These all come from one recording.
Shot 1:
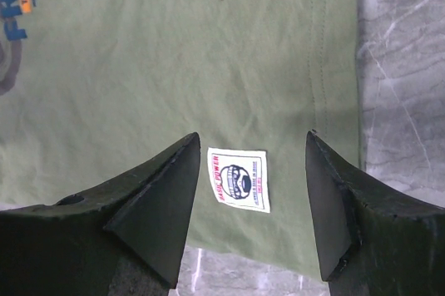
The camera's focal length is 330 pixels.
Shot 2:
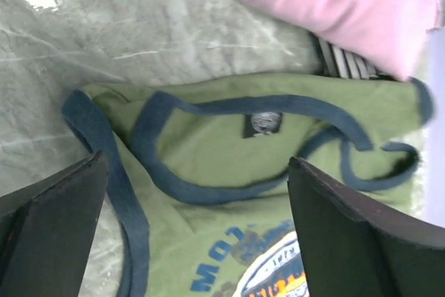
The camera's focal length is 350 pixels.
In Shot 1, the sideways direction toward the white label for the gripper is left.
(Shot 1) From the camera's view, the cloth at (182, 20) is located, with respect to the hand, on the left.
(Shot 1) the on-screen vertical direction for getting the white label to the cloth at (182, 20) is up
